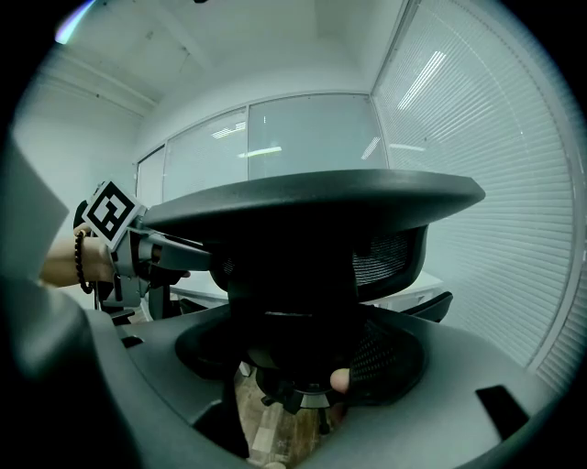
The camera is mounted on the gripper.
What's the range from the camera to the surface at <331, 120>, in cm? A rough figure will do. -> approx. 105 cm
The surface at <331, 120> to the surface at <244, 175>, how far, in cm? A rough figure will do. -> approx. 96 cm
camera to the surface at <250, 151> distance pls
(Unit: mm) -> approx. 1157 mm
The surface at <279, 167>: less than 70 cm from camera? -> no
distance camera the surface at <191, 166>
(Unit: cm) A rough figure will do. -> approx. 125 cm
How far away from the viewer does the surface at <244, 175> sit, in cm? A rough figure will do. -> approx. 117 cm
